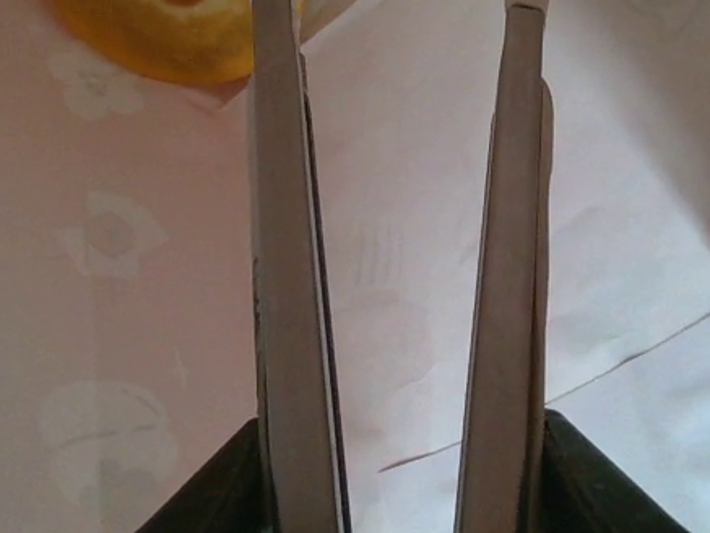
Q1. Report the depth value at the point at (610, 112). A rough figure will do.
A1. 20 centimetres

Q2. In the actual world, the point at (610, 112) is how far from the point at (342, 8)? A rough figure will do.
A2. 12 centimetres

Q3. what is distance of the point at (342, 8) to the camera
A rough figure will do.
A3. 25 centimetres

Q4. Determine whether the point at (416, 421) or the point at (468, 13) is closer to the camera.
A4. The point at (468, 13)

Q5. quick q: the point at (668, 418) under 30 centimetres from the cam?
A5. Yep

Q6. What's the distance from my viewpoint to the point at (468, 215)? A rough figure will do.
A6. 24 centimetres

Q7. I'd like the distance from the camera to the point at (392, 275). A rough figure will do.
A7. 27 centimetres

